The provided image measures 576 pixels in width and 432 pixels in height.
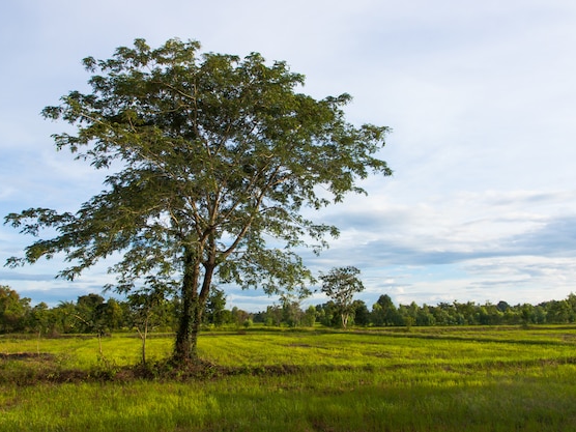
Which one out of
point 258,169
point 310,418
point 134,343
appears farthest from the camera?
point 134,343

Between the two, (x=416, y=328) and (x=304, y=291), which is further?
(x=416, y=328)

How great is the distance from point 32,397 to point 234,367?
22.6ft

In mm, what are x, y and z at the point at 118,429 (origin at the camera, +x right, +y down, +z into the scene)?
(-3227, 4065, 8127)

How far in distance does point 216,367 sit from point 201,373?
3.19 ft

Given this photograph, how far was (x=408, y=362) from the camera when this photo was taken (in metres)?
19.4

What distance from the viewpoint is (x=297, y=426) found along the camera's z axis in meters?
8.05

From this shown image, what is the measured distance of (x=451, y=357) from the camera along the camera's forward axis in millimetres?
22009

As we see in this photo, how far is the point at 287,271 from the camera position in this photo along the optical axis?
16.7 meters

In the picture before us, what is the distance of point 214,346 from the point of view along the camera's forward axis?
117 ft

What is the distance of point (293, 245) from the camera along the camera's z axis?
17.1m

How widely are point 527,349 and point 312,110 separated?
20.8 metres

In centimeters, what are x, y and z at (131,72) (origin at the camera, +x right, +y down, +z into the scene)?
(-558, -512, 1515)

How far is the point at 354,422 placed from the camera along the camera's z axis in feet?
27.1

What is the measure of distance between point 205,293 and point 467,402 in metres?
10.2

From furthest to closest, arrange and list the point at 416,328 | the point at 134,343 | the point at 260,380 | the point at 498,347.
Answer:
1. the point at 416,328
2. the point at 134,343
3. the point at 498,347
4. the point at 260,380

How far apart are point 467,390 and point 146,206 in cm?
1149

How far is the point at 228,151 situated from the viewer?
1597 centimetres

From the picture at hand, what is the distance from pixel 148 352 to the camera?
29.5 meters

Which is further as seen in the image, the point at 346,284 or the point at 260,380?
the point at 346,284

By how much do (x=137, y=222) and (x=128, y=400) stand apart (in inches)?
249

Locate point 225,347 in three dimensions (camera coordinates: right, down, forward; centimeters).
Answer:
(-502, 1052, 3403)

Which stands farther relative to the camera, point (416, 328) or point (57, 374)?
point (416, 328)
